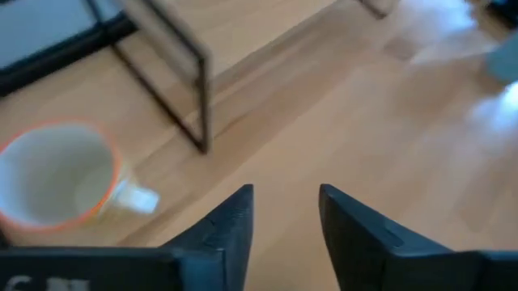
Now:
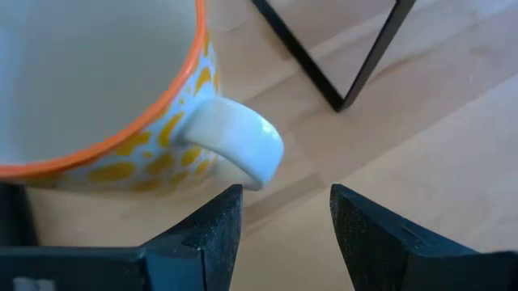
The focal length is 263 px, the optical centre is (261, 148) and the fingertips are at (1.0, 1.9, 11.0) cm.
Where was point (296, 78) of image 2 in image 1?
[176, 138]
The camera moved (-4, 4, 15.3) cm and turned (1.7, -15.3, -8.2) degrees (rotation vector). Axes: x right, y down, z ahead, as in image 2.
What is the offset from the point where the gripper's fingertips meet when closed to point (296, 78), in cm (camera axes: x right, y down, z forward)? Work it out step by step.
In image 1: (176, 138)
Lens distortion: small
Corrected for the turn = (176, 138) rotated by (-1.7, 15.3, 8.2) degrees = (250, 140)
Disparity in y = 140 - 78 = 62 px
Pixels from centre = 140 - 148 = -8 px
Depth = (focal length * move down - pixels from centre * move ahead) / disparity = (263 * 4 - (-8) * 15.3) / 62 = (1052 - (-122.4)) / 62 = 1174.4 / 62 = 18.9 cm
Right of the camera = (x - centre x) * depth / focal length = (296 - 261) * 18.9 / 263 = 2.5 cm
Down from the camera = (y - centre y) * depth / focal length = (78 - 148) * 18.9 / 263 = -5.0 cm
Offset = (right, down, depth) - fingertips = (2.5, -5.0, 18.9) - (1.0, 1.9, 11.0) = (1.5, -6.9, 7.9) cm
If I closed now, would that point be between the fingertips? no
